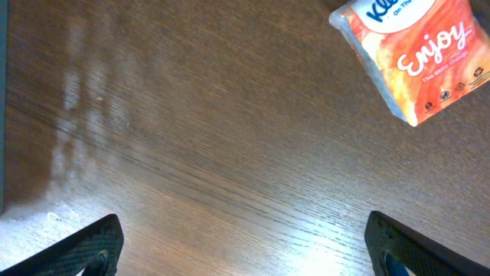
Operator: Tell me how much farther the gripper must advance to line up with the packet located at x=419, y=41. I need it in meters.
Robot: 0.054
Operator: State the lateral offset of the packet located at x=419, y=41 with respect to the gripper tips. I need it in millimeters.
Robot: right 82
